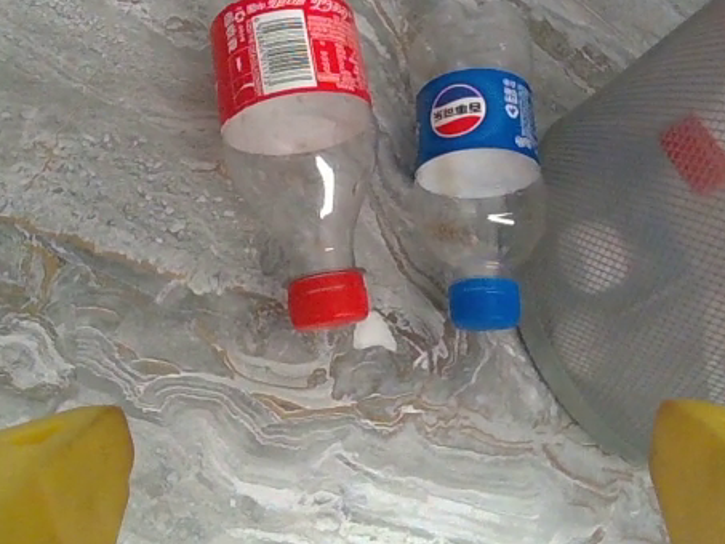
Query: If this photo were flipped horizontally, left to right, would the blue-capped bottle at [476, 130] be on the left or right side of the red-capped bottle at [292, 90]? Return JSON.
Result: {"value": "left"}
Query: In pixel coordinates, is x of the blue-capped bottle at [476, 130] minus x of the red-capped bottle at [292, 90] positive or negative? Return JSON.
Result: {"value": "positive"}
